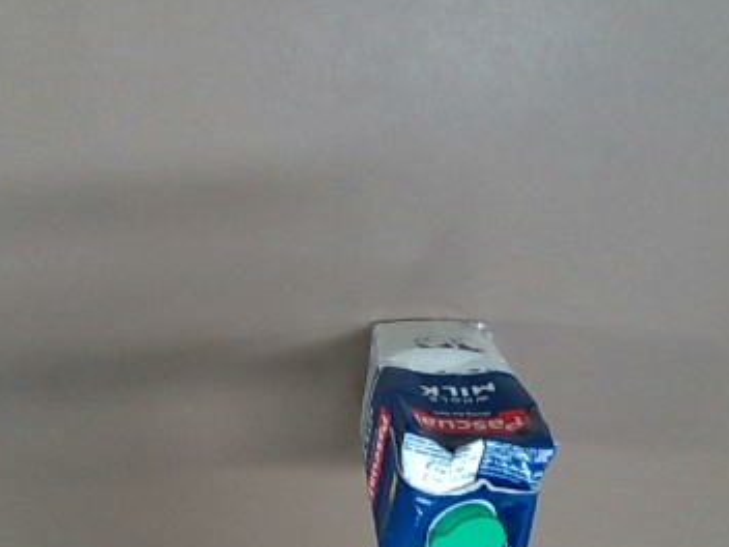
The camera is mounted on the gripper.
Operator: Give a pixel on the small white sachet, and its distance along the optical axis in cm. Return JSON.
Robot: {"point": null, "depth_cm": null}
